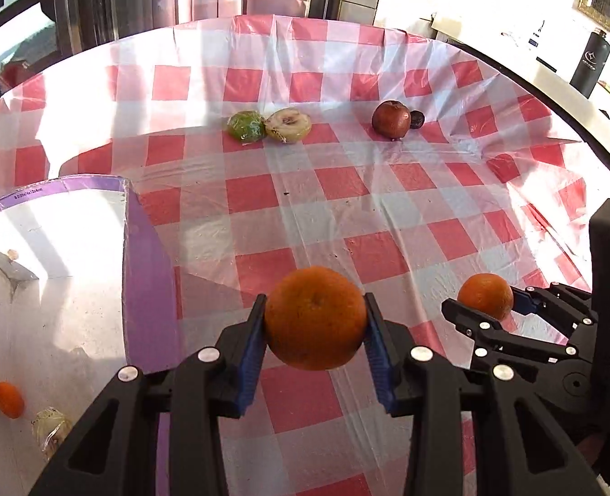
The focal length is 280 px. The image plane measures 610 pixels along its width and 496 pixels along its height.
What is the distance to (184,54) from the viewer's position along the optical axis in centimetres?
29.4

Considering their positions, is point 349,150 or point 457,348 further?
point 349,150

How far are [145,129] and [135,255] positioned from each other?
0.300 metres

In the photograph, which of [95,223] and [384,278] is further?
[384,278]

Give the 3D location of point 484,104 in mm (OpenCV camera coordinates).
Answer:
(325, -258, 383)

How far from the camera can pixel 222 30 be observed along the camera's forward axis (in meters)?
0.288

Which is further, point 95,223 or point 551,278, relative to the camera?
point 551,278

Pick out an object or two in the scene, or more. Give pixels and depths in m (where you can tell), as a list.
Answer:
- small orange fruit [8,399]
- round orange [316,317]: 0.096 m
- pale wrapped fruit [51,430]
- open purple cardboard box [148,280]: 0.158 m

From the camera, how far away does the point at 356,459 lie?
0.578 feet

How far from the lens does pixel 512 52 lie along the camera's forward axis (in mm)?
373

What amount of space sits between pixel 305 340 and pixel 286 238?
20.0 cm

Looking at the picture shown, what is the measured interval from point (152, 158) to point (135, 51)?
16.1 centimetres

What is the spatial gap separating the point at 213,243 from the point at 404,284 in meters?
0.199

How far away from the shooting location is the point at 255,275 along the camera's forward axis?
26.2 centimetres

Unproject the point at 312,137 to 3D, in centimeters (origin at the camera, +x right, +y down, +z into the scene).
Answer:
(1.0, -16.5, 39.7)

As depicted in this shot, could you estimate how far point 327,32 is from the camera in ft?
1.116

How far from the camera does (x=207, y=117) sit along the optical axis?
0.379 m

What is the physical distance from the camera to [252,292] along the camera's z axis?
25.2 centimetres
